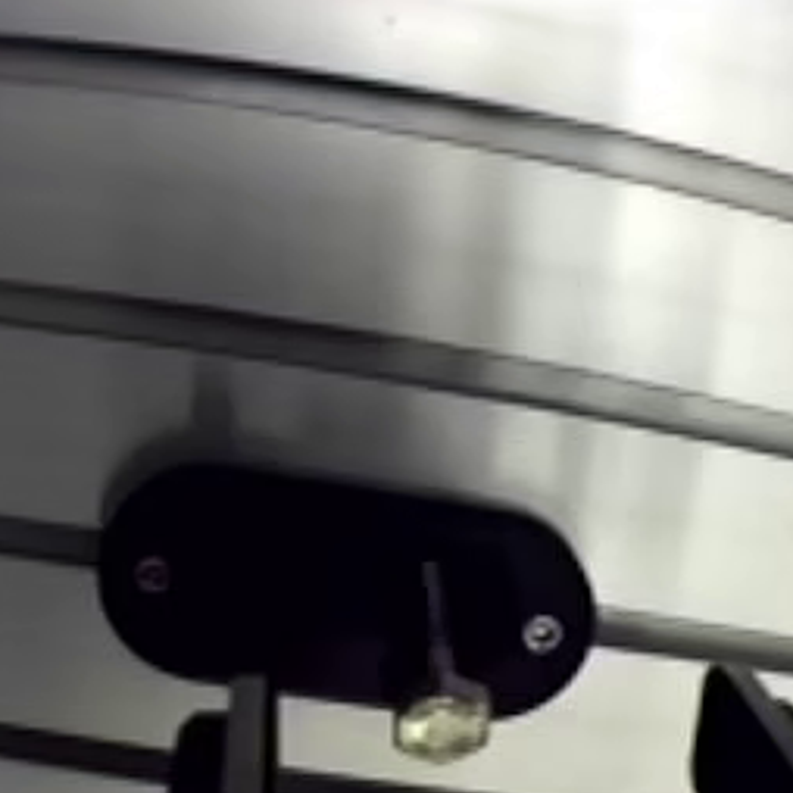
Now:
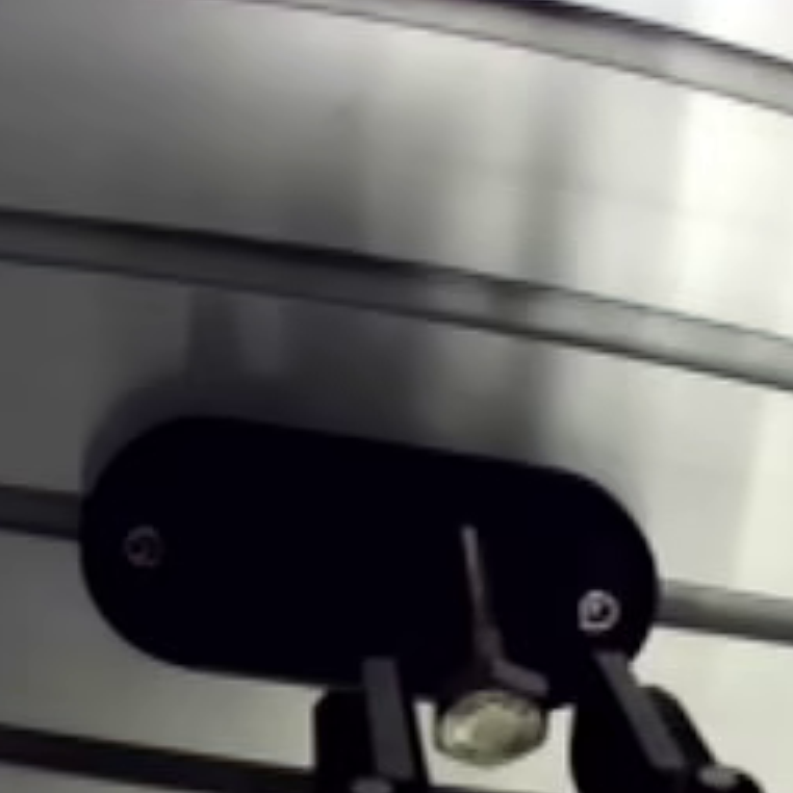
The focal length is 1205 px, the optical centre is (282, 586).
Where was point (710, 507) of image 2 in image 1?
[648, 544]
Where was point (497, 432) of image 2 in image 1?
[456, 479]
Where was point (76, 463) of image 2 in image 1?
[95, 503]
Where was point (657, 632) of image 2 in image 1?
[595, 651]
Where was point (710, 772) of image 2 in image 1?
on the gripper
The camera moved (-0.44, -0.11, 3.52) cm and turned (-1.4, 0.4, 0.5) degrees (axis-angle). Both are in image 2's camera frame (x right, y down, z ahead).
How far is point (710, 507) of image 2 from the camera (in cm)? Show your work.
Same point in image 1: (648, 544)
Lens distortion: too large to triangulate
Depth ≈ 21.3 cm
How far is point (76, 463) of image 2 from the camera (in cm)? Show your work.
Same point in image 1: (95, 503)
Lens distortion: small
Without the rotation = (95, 503) rotated by (1.4, -0.4, -0.5) degrees = (85, 475)
Disparity in y = 475 − 463 = 12 px
Pixels from centre = 475 − 586 = -111 px
Depth = (focal length × move down − pixels from centre × move ahead) / disparity = (1205 × (-0.11) − (-111) × 3.52) / 12 = (-132.55 − (-390.72)) / 12 = 258.17 / 12 = 21.5 cm
